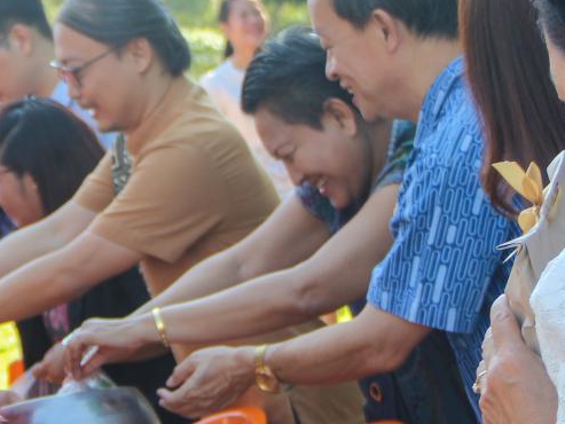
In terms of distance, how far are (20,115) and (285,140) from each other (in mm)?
1379

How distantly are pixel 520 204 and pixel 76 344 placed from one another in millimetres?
1464

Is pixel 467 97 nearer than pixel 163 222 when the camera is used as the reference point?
Yes

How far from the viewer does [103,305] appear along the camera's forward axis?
4.47m

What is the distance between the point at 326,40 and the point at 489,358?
1440 mm

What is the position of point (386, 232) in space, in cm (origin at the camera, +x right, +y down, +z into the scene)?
(26, 5, 341)

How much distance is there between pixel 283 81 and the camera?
3617 millimetres

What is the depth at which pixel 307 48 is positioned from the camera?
11.9 feet

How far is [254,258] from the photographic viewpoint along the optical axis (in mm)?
3940

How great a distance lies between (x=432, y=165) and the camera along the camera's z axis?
2825 millimetres

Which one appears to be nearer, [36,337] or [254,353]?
[254,353]

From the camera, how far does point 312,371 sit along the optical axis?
3.17 meters

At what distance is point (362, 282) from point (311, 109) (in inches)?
18.8

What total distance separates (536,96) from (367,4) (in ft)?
2.61

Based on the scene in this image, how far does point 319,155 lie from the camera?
3.59 m

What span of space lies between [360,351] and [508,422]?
1.13 m

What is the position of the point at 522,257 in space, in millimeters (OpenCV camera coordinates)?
(328, 63, 1915)

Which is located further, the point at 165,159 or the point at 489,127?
the point at 165,159

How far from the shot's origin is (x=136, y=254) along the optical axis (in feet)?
13.5

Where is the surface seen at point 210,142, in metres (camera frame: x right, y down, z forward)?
(-0.22, -0.21, 4.12)

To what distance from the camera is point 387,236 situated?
3.42m

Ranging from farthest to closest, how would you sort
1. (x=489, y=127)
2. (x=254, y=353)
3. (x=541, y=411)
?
(x=254, y=353) > (x=489, y=127) > (x=541, y=411)

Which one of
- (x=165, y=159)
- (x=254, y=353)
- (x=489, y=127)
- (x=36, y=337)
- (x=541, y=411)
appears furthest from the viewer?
(x=36, y=337)
